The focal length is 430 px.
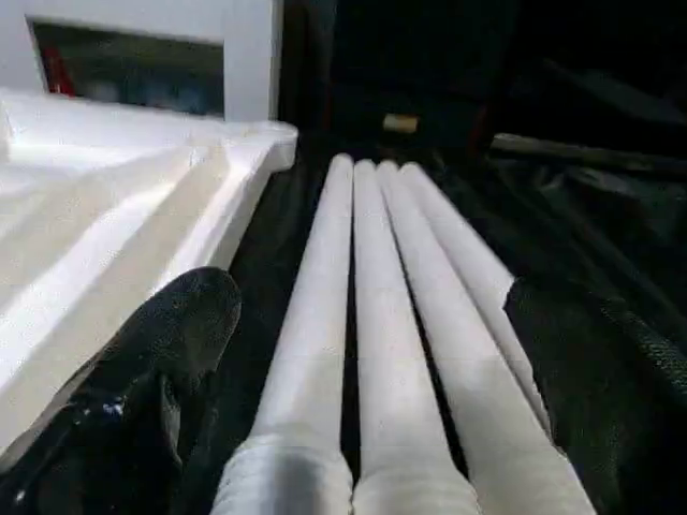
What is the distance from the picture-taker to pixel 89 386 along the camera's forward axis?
61mm

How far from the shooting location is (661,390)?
6.3cm

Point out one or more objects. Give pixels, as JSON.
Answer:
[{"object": "legs", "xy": [370, 311]}]

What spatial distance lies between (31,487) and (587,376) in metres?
0.08

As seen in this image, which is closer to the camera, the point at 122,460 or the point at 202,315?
the point at 122,460

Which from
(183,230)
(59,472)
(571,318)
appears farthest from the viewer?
(183,230)

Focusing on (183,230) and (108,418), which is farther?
(183,230)

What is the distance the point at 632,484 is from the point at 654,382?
16 millimetres

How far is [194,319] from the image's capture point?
81mm

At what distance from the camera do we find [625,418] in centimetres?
6.6

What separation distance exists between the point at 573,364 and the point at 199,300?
72 mm

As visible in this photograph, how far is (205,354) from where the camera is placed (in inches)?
3.35

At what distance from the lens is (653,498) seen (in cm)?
6.1

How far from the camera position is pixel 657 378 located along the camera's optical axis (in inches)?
2.52

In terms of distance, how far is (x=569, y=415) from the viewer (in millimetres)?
77

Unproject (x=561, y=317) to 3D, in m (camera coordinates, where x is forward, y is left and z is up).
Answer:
(0.083, -0.043, -0.011)

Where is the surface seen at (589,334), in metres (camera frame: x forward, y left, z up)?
(0.076, -0.044, -0.013)

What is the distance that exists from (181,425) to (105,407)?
0.02 meters
